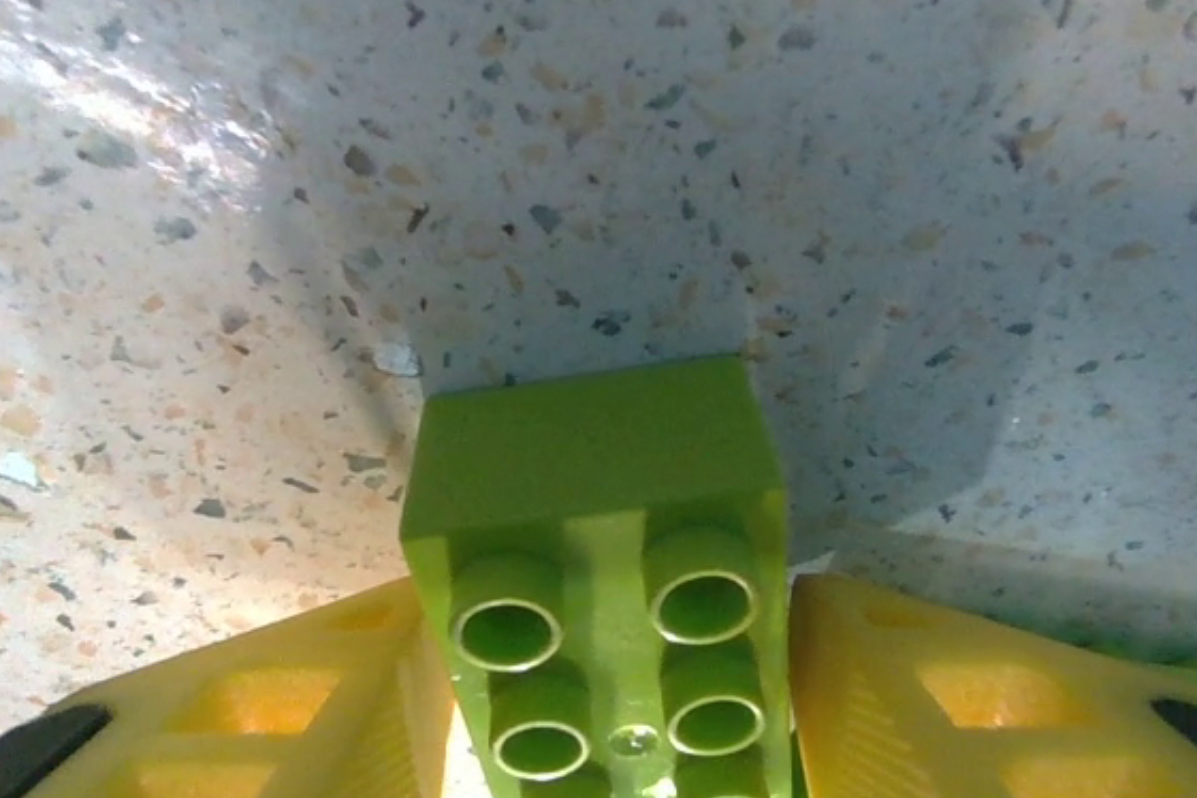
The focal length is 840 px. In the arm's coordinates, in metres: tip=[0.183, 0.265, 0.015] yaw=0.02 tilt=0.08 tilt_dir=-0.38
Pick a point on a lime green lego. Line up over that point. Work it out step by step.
Lime green lego: pixel (589, 493)
Where the gripper would land: (623, 617)
Offset right in the picture ≈ -0.003 m
Offset up in the picture ≈ 0.028 m
Picture right, in the arm's axes = (cos(yaw), sin(yaw)) = (cos(0.02), sin(0.02)) = (1.000, 0.020)
Picture up, in the arm's axes = (-sin(yaw), cos(yaw)) = (-0.020, 1.000)
Move = offset right * picture right + offset up * picture up = -0.003 * (1.000, 0.020) + 0.028 * (-0.020, 1.000) = (-0.004, 0.028) m
Goal = tip + move = (0.183, 0.265) + (-0.004, 0.028) = (0.179, 0.293) m
Distance to move = sqrt((-0.004)^2 + 0.028^2) = 0.028 m
Already lined up (within 0.02 m)? 0.028 >= 0.02, so no
